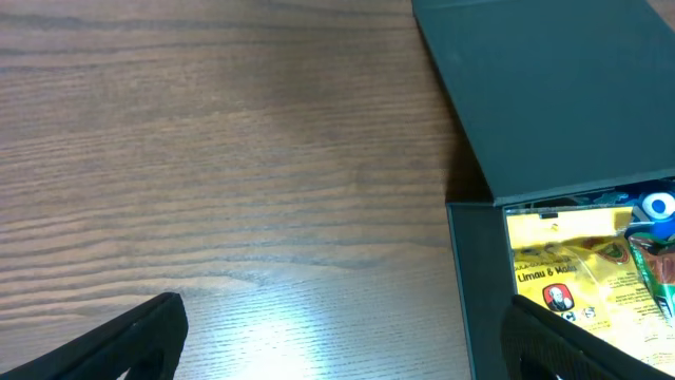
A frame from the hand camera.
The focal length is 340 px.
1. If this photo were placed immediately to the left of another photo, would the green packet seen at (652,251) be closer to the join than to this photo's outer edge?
Yes
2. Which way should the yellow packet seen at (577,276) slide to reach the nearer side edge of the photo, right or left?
Right
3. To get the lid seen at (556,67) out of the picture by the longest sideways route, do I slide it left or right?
Left
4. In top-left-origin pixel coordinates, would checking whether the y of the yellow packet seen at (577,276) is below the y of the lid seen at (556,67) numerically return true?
No
